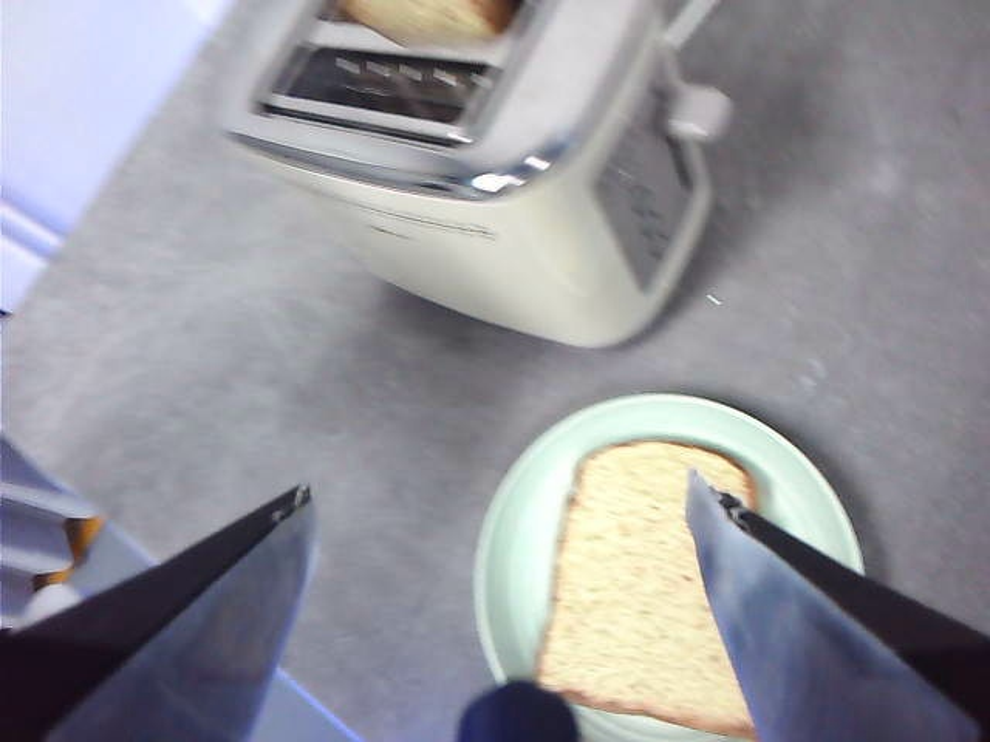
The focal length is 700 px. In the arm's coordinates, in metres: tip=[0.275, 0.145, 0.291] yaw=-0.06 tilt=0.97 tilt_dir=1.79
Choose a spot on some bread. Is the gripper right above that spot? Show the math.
Bread: at (634, 645)
Where the gripper would land: (691, 680)
Error right in the image ≈ -0.026 m
Error up in the image ≈ 0.017 m
Image right, in the arm's axes = (cos(yaw), sin(yaw)) = (cos(-0.06), sin(-0.06)) = (0.998, -0.060)
Image up, in the arm's axes = (-sin(yaw), cos(yaw)) = (0.060, 0.998)
Move = error right × image right + error up × image up = -0.026 × (0.998, -0.060) + 0.017 × (0.060, 0.998) = (-0.025, 0.019) m
Target = tip + move = (0.275, 0.145) + (-0.025, 0.019) = (0.250, 0.164) m
Distance to move = √((-0.025)² + 0.019²) = 0.031 m
Lined up (within 0.02 m)? 0.031 ≥ 0.02, so no
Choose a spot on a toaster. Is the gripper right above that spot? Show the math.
Toaster: at (517, 176)
Where the gripper would land: (691, 680)
Error right in the image ≈ -0.031 m
Error up in the image ≈ 0.188 m
Image right, in the arm's axes = (cos(yaw), sin(yaw)) = (cos(-0.06), sin(-0.06)) = (0.998, -0.060)
Image up, in the arm's axes = (-sin(yaw), cos(yaw)) = (0.060, 0.998)
Move = error right × image right + error up × image up = -0.031 × (0.998, -0.060) + 0.188 × (0.060, 0.998) = (-0.020, 0.189) m
Target = tip + move = (0.275, 0.145) + (-0.020, 0.189) = (0.255, 0.334) m
Distance to move = √((-0.020)² + 0.189²) = 0.190 m
Lined up (within 0.02 m)? 0.190 ≥ 0.02, so no
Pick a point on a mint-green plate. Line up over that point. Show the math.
Mint-green plate: at (517, 547)
Where the gripper would land: (691, 680)
Error right in the image ≈ -0.096 m
Error up in the image ≈ 0.078 m
Image right, in the arm's axes = (cos(yaw), sin(yaw)) = (cos(-0.06), sin(-0.06)) = (0.998, -0.060)
Image up, in the arm's axes = (-sin(yaw), cos(yaw)) = (0.060, 0.998)
Move = error right × image right + error up × image up = -0.096 × (0.998, -0.060) + 0.078 × (0.060, 0.998) = (-0.091, 0.084) m
Target = tip + move = (0.275, 0.145) + (-0.091, 0.084) = (0.184, 0.229) m
Distance to move = √((-0.091)² + 0.084²) = 0.124 m
Already lined up (within 0.02 m)? 0.124 ≥ 0.02, so no
